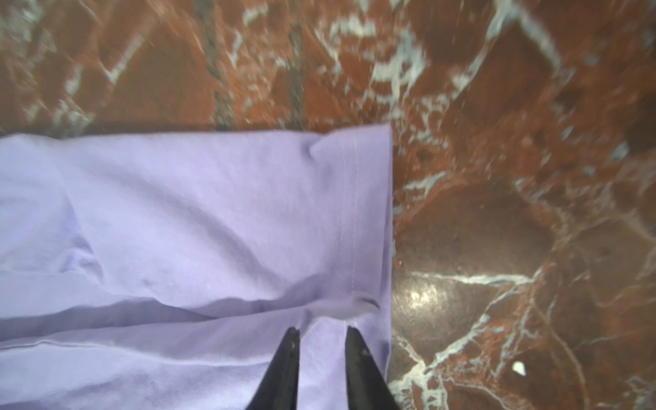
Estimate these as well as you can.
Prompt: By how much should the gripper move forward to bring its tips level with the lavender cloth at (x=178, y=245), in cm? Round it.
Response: roughly 5 centimeters

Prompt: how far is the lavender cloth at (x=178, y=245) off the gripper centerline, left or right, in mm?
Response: 77 millimeters to the left

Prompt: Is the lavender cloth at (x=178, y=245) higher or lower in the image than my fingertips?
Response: higher

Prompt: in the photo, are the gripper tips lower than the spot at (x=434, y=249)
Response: yes

